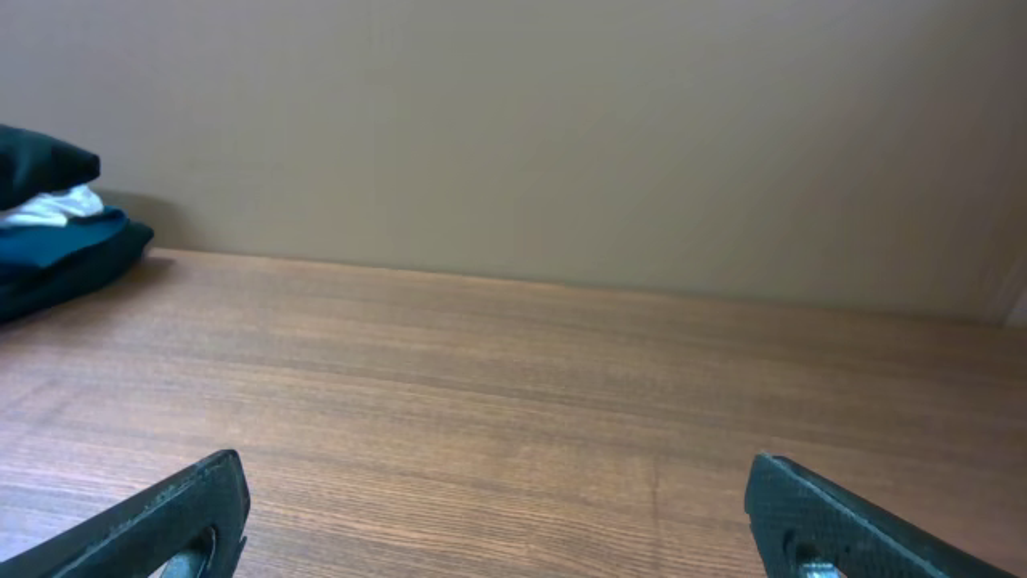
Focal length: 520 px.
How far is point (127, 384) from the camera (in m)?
0.42
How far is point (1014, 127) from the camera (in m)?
0.51
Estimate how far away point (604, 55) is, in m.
0.52
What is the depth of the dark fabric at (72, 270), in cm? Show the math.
Real size ≈ 4.3 cm
Opposite edges: (66, 257), (84, 293)
Size in the image = √((84 - 66)² + (293 - 257)²) = 40 px
Depth = focal length × real size / size in the image = 520 × 4.3 / 40 = 55.9 cm
